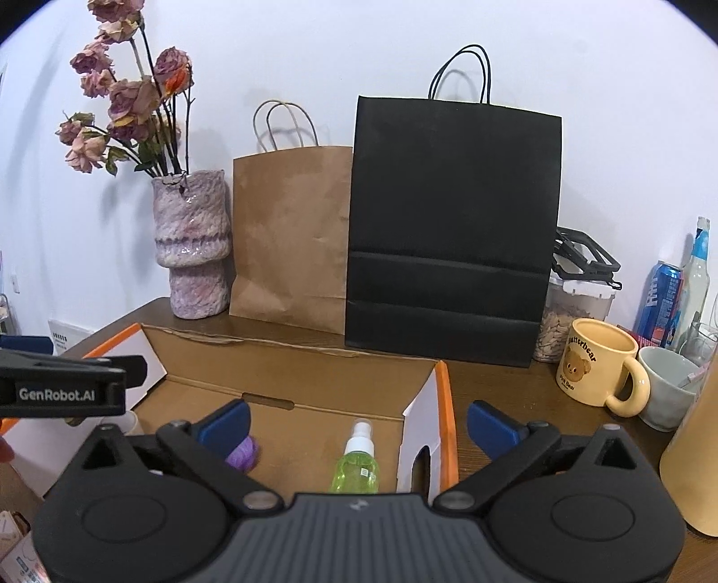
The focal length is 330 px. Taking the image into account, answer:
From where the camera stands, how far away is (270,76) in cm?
43.3

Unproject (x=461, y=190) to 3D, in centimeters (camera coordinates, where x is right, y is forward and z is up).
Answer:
(11.7, 35.5, 15.6)

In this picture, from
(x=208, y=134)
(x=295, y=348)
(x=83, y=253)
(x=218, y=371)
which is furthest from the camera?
(x=83, y=253)

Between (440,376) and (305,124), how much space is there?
440 millimetres

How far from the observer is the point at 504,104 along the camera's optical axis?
38.4 centimetres

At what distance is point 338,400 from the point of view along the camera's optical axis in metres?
0.316

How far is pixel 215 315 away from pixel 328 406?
0.322 m

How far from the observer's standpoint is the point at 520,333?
396 mm

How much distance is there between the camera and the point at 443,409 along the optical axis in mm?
222

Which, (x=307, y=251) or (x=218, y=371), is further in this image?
(x=307, y=251)

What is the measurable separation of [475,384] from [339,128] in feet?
1.373

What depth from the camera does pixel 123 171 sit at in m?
0.564

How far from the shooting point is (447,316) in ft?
1.354

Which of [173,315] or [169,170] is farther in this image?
[173,315]

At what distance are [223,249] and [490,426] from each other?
19.79 inches

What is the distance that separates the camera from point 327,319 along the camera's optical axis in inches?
19.16

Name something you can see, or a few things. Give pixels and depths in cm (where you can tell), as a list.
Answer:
- blue can (662, 301)
- green spray bottle (357, 462): 22.5 cm
- pale grey cup (669, 386)
- clear bottle (696, 287)

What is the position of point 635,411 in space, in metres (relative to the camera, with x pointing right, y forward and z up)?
(0.303, 0.265, -0.096)
